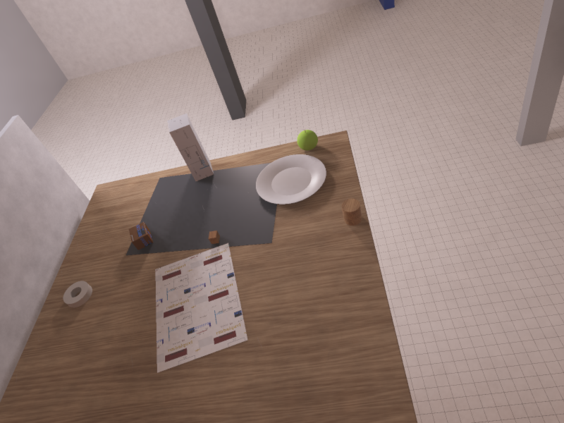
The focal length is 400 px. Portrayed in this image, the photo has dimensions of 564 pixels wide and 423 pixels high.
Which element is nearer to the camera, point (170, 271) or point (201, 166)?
point (170, 271)

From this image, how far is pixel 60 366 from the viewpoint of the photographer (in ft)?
3.103

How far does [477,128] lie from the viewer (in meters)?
2.381

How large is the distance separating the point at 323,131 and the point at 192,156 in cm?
163.8

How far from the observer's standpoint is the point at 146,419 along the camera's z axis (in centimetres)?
80.8

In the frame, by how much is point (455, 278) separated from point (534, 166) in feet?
2.731

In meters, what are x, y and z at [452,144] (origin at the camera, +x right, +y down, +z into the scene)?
(0.998, -0.395, 2.344)

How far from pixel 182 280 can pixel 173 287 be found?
28 millimetres

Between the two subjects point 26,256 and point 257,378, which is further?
point 26,256

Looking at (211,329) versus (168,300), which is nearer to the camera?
(211,329)

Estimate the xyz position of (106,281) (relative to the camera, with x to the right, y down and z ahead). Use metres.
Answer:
(-0.484, 0.193, 1.100)

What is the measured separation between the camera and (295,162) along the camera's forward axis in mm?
1235

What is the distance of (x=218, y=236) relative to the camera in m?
1.102

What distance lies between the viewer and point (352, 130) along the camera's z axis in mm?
2665

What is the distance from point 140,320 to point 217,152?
202.0 centimetres

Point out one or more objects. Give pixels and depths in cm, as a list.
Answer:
- block (213, 237): 108.0 cm
- plate (290, 179): 119.6 cm
- box (140, 235): 113.6 cm

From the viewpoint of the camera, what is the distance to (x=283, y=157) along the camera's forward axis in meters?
1.257

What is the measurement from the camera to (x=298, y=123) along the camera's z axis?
288.1 centimetres
